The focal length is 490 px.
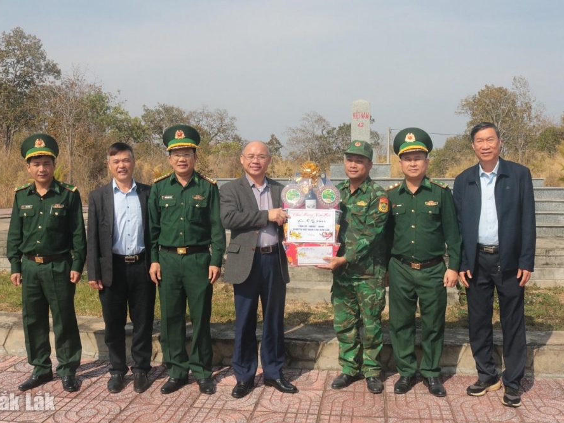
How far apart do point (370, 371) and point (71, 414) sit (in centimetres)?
199

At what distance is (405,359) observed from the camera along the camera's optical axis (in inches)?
135

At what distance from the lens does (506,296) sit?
3250 mm

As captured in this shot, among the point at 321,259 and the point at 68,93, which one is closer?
the point at 321,259

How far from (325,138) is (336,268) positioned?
71.1ft

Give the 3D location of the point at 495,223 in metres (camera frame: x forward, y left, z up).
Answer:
(3.24, -1.41, -0.08)

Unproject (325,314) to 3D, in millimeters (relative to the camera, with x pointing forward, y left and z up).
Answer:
(5163, -458, -1082)

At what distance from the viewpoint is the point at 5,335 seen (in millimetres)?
4156

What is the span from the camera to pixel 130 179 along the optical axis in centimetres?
363

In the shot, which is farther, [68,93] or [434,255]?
[68,93]

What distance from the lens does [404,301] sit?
3.40 m

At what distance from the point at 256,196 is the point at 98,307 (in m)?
2.98

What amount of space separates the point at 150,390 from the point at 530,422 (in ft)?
8.10

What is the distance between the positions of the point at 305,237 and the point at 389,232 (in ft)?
2.27

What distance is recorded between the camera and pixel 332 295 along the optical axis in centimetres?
357

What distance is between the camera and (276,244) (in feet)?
11.3

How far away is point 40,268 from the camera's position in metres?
3.54

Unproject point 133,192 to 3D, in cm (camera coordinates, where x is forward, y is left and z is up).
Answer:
(361, 110, 14)

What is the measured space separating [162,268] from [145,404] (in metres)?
0.91

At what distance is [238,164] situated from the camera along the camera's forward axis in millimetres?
20803
